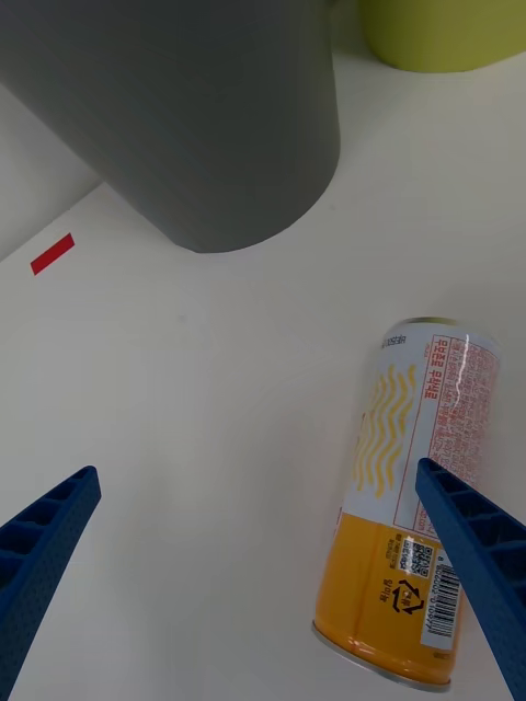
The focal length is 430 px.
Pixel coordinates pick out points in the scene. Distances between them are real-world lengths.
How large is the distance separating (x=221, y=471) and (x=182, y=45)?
0.206 meters

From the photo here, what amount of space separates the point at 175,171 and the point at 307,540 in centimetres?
20.6

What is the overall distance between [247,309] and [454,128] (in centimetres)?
18.2

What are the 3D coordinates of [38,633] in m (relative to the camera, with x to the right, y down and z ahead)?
(-0.126, 0.159, 0.241)

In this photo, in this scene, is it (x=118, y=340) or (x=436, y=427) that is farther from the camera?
(x=118, y=340)

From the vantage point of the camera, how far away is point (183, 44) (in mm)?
178

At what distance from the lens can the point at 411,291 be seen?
24.5 centimetres

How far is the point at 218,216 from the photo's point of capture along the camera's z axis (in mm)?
272

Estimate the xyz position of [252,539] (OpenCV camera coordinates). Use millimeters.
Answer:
(-5, 96, 221)

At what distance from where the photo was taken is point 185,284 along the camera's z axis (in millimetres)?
309

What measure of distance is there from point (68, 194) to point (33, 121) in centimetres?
6.8

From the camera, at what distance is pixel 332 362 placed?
24.5cm

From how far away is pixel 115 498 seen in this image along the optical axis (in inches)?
10.19

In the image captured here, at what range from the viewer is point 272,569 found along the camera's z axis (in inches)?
8.34

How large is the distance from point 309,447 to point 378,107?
253 mm

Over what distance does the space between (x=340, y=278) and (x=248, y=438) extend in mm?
112

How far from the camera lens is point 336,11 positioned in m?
0.378

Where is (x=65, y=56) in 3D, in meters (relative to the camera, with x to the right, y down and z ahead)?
(-0.080, -0.121, 0.174)

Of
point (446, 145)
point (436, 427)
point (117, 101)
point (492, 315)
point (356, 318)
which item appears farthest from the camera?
point (446, 145)

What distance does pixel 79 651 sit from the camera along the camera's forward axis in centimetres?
22.9

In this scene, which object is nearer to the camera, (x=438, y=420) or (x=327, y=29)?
(x=438, y=420)

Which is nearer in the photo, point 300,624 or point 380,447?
point 380,447

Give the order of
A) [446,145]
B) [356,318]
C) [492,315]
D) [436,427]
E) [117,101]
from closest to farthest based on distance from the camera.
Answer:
[436,427] < [117,101] < [492,315] < [356,318] < [446,145]
